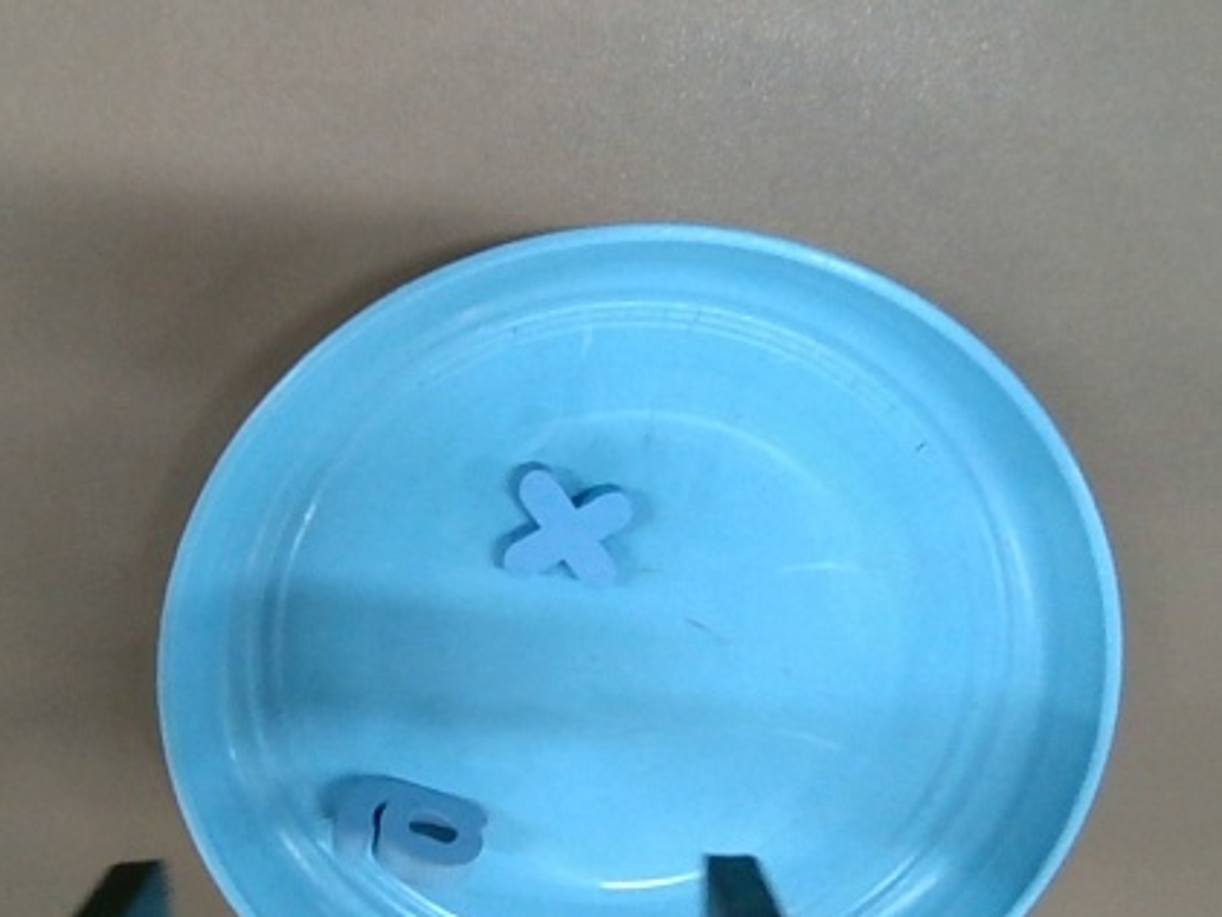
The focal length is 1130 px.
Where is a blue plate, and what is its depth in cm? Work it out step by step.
Location: (880, 660)
Opposite edges: (196, 844), (1076, 466)
Size in the image = sqrt((1076 - 196)**2 + (844 - 466)**2) = 958 px
Real size ~ 19.7 cm
Depth = focal length * real size / size in the image = 1130 * 19.7 / 958 = 23.2 cm
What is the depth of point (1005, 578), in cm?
23.7
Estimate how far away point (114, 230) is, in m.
0.228
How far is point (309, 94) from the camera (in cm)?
22.1
